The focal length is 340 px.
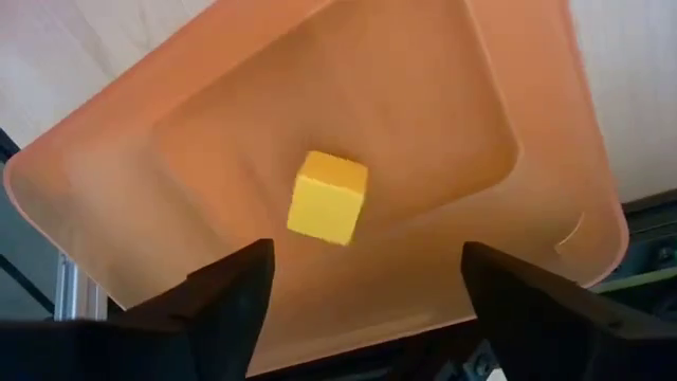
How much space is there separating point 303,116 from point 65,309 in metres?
0.184

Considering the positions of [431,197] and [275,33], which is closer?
[275,33]

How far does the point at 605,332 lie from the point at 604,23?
13.2 centimetres

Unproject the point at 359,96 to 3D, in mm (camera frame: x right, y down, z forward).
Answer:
(9, -45, 160)

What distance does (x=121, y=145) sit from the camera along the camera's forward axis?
0.188 meters

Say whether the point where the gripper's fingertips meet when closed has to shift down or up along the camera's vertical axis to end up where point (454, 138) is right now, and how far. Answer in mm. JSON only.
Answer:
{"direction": "up", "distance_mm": 45}

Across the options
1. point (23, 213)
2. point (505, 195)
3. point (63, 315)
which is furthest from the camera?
point (63, 315)

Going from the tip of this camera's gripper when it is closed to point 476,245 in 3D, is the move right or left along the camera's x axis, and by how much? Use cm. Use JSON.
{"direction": "right", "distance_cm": 3.0}

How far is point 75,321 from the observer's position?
1.40 inches

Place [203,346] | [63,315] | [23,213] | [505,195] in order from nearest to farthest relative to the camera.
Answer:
1. [203,346]
2. [23,213]
3. [505,195]
4. [63,315]

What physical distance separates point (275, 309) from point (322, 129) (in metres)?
0.126

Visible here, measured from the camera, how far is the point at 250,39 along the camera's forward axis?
154 millimetres

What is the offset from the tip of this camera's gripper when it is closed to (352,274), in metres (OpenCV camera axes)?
(-0.003, 0.031, 0.100)

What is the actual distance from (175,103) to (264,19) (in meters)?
0.064

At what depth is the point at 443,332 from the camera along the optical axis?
0.476 ft

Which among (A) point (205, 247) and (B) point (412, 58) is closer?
(B) point (412, 58)

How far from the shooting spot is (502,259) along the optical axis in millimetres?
88

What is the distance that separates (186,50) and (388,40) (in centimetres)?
9.4

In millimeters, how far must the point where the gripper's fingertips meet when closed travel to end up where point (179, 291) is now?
59

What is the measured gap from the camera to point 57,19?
0.162 meters

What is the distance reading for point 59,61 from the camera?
172 millimetres

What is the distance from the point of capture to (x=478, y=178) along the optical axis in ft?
0.559

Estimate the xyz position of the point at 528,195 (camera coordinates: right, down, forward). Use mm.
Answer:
(94, 1, 171)

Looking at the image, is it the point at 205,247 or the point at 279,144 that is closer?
the point at 279,144

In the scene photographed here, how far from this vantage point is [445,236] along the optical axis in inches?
7.37

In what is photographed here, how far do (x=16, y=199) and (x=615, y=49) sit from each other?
0.785 ft

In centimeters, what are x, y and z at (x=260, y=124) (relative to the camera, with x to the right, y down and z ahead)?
(-4.0, -3.5, 17.3)
